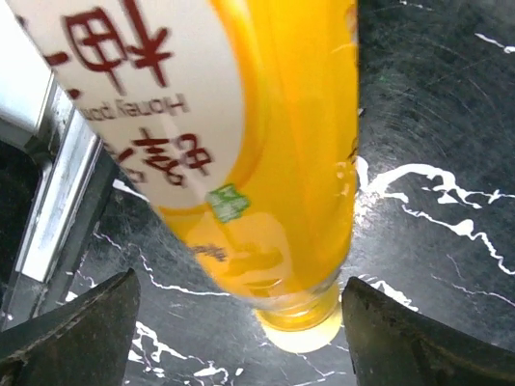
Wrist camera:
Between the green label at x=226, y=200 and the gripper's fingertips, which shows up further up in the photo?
the green label at x=226, y=200
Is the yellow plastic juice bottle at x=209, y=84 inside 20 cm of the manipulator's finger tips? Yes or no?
yes
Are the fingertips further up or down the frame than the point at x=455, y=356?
up
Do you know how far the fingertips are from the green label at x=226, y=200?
7.3 cm
